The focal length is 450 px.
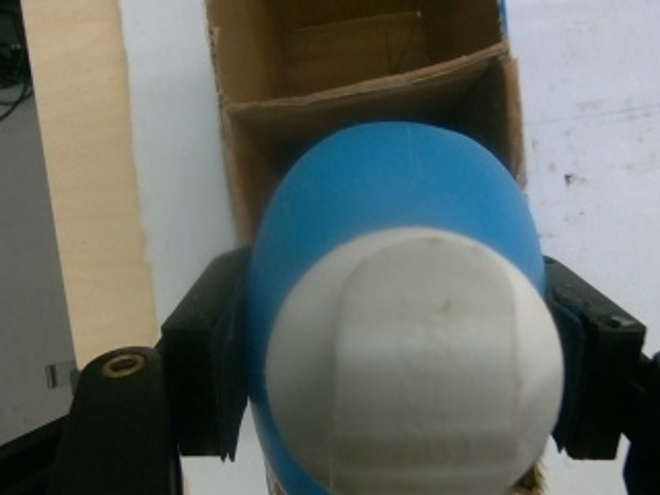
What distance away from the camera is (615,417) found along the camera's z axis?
76 millimetres

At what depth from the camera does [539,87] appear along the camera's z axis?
299 mm

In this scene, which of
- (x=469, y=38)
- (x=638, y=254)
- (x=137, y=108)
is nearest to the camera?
(x=469, y=38)

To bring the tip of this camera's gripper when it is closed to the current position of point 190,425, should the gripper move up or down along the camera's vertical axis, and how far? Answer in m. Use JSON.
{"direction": "down", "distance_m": 0.022}

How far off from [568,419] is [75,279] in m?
0.379

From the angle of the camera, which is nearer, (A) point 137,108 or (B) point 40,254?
(A) point 137,108

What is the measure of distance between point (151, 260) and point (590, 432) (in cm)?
32.5

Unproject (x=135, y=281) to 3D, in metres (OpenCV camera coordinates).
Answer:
(-0.154, 0.027, 0.355)

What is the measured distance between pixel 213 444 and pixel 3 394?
1.324 metres

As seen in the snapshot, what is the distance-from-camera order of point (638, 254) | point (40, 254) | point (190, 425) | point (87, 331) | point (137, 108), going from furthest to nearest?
point (40, 254) → point (87, 331) → point (137, 108) → point (638, 254) → point (190, 425)

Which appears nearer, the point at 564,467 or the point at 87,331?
the point at 564,467

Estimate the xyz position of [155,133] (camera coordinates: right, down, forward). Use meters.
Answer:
(-0.131, -0.086, 0.339)

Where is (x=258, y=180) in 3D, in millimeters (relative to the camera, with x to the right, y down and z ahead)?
(-28, -27, 179)

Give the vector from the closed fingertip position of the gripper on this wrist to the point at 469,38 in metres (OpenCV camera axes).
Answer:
(0.048, -0.097, 0.076)

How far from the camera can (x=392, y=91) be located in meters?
0.154

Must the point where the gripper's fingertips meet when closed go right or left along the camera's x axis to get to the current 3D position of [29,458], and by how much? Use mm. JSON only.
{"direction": "left", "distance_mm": 54}

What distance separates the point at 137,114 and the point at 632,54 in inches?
13.83

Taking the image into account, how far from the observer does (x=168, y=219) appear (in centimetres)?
34.0

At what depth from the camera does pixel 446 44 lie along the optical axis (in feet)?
0.785

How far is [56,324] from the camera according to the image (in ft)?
3.509

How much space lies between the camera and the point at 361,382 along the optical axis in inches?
2.23

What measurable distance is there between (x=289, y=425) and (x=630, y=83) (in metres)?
0.336

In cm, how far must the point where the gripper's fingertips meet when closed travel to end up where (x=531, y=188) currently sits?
23.2

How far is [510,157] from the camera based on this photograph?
147 mm

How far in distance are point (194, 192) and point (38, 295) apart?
96.0 cm

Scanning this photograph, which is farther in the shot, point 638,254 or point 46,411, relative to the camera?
point 46,411

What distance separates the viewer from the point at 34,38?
1.188ft
